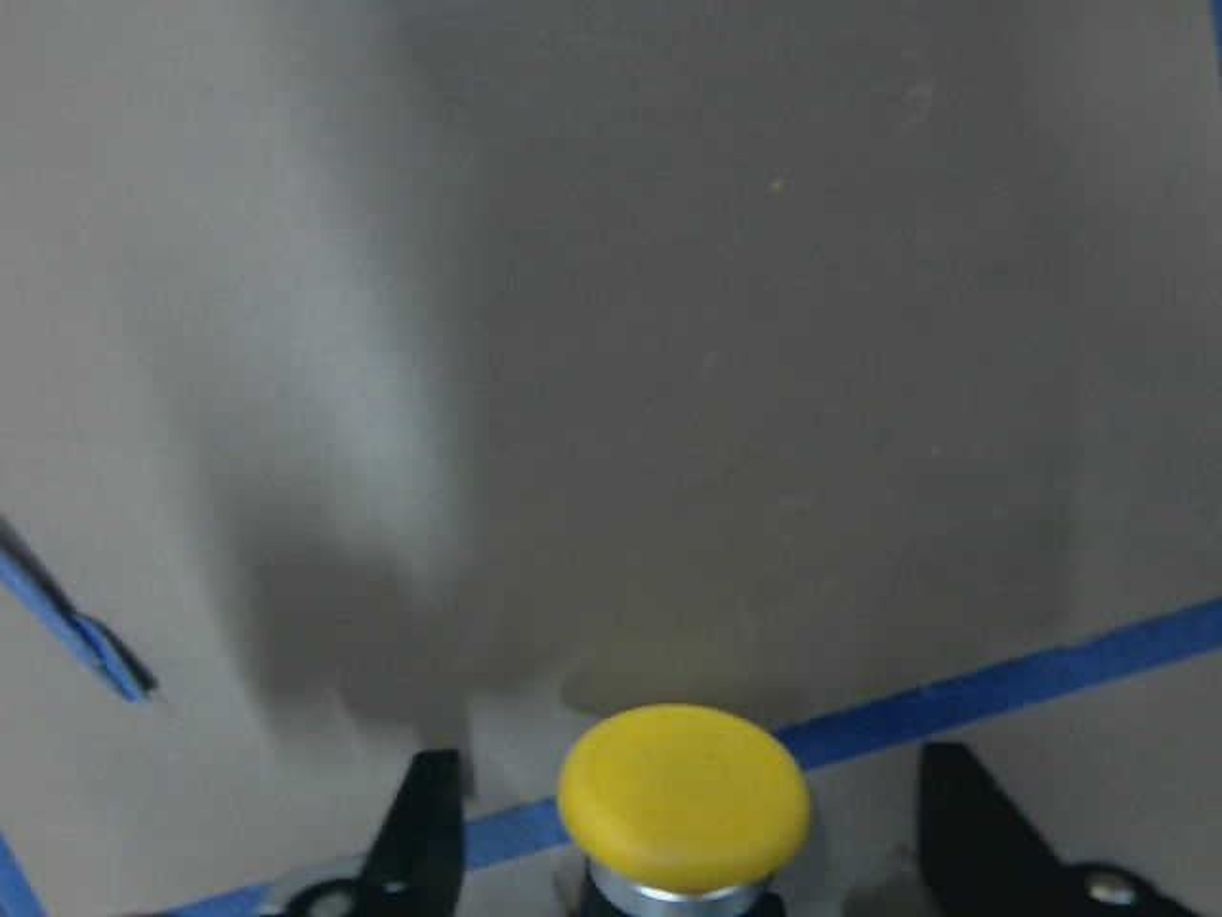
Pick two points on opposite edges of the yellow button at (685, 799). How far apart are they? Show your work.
True size ≈ 3.9 cm
Opposite edges: (558, 799), (808, 799)
Apparent size = 808 - 558 = 250 px
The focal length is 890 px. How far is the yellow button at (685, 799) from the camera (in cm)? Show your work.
Depth = focal length × true size / apparent size = 890 × 3.9 / 250 = 13.9 cm
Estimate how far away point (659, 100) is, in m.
0.134
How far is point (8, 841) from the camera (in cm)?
15.7
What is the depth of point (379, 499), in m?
0.146
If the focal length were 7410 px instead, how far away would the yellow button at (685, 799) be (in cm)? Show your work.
Depth = focal length × true size / apparent size = 7410 × 3.9 / 250 = 115.6 cm
